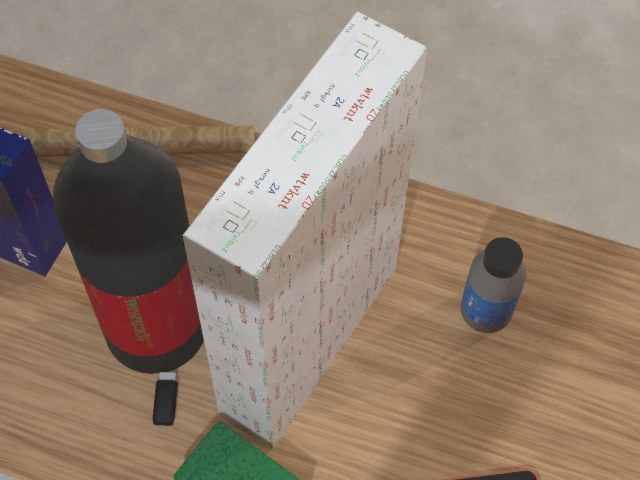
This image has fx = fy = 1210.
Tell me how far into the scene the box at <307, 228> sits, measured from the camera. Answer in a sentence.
I'd estimate 73.8 cm.
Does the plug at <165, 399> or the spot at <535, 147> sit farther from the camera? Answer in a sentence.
The farther one is the spot at <535, 147>.
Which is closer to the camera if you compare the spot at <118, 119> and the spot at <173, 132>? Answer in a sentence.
The spot at <118, 119> is closer to the camera.
